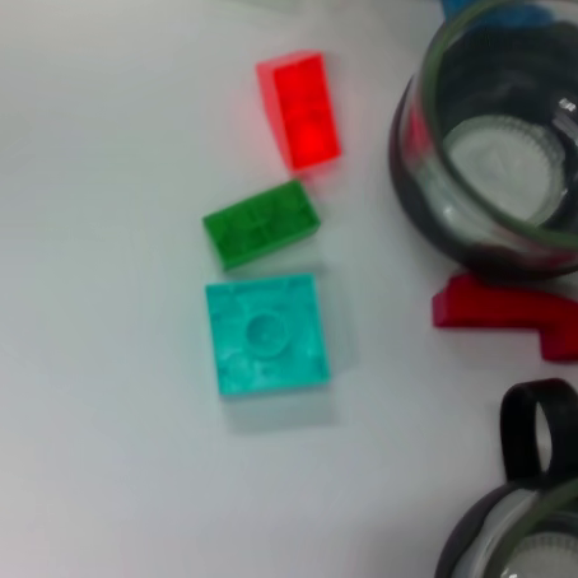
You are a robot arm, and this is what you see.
Input: Give me the range from the camera to the small red block at (x=293, y=80).
Output: 242 millimeters.
Input: the small red block at (x=293, y=80) how wide
Output: 19 millimeters.
